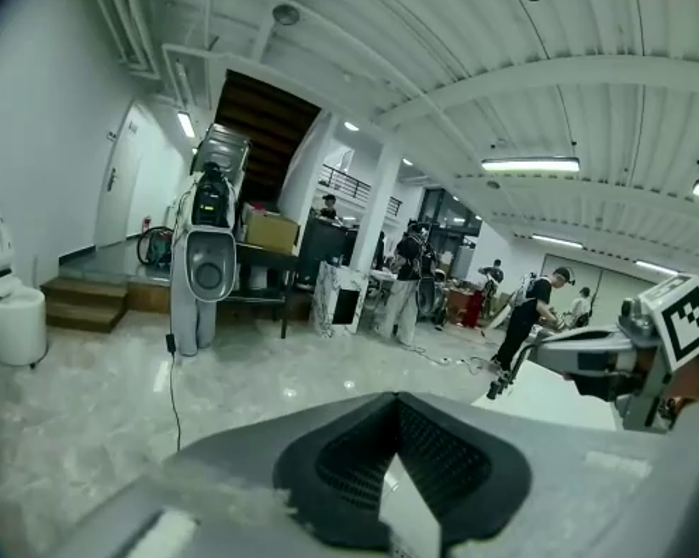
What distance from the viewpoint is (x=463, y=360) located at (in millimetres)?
2379

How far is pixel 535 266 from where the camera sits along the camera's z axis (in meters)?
3.854

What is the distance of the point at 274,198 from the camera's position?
3.558 meters

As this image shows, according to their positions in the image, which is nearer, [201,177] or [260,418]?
[260,418]

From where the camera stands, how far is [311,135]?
281.8 cm

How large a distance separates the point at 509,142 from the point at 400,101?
1.385 metres

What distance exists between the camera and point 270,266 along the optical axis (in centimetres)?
184.5

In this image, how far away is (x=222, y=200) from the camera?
4.426 ft

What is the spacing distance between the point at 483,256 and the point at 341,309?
434.3cm

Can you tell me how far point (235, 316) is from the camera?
2275 mm

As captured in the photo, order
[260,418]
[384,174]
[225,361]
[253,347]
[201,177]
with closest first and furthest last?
[260,418] < [201,177] < [225,361] < [253,347] < [384,174]

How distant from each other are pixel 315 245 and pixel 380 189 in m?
1.128

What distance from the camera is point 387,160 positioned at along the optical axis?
2607mm

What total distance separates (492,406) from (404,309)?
6.200 feet

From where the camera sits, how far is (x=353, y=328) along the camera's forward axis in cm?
251.5

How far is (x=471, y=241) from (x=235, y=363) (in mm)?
4983

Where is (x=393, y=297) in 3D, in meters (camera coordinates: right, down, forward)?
(0.543, 0.232, 2.605)

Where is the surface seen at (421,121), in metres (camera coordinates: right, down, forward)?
(0.819, -1.994, 2.198)

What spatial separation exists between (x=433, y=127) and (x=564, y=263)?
4.769m

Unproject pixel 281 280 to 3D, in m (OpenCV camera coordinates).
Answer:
(-0.836, 0.016, 2.622)

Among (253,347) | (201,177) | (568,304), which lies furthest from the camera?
(568,304)

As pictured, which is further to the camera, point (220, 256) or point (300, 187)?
point (300, 187)

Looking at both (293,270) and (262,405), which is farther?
(293,270)
